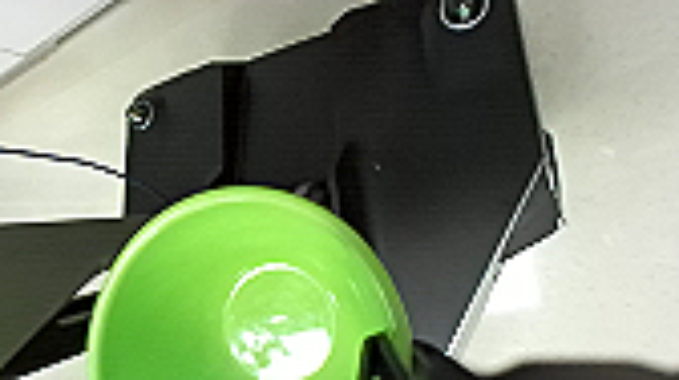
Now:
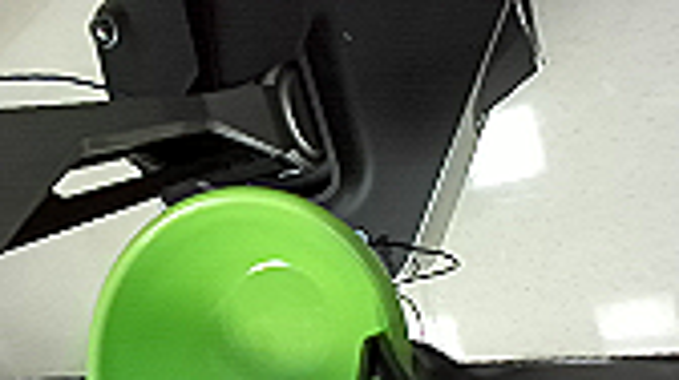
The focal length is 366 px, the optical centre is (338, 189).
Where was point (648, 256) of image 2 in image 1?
out of view
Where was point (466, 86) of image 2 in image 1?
[493, 237]
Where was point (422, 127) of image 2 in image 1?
[443, 270]
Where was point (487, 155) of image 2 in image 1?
[494, 294]
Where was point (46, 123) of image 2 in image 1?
[62, 233]
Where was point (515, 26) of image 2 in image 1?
[543, 187]
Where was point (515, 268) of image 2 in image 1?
out of view
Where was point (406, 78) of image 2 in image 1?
[431, 217]
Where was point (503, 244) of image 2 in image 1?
out of view
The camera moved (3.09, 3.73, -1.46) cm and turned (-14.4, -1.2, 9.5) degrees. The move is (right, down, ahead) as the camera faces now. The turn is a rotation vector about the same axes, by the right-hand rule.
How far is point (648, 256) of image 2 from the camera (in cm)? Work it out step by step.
In image 1: out of view, so can't triangulate
Depth ≈ 63.8 cm
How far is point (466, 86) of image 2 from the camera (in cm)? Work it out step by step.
In image 1: (493, 237)
Lens distortion: small
Without the rotation = (493, 237) rotated by (14.4, 1.2, -9.5) degrees = (502, 118)
Shift in x = 502 - 466 = 36 px
Pixels from centre = 502 - 338 = 164 px
Depth = (focal length · move right - pixels from centre · move ahead) / shift = (366 · 3.09 - 164 · (-1.46)) / 36 = (1130.94 - (-239.44)) / 36 = 1370.38 / 36 = 38.1 cm
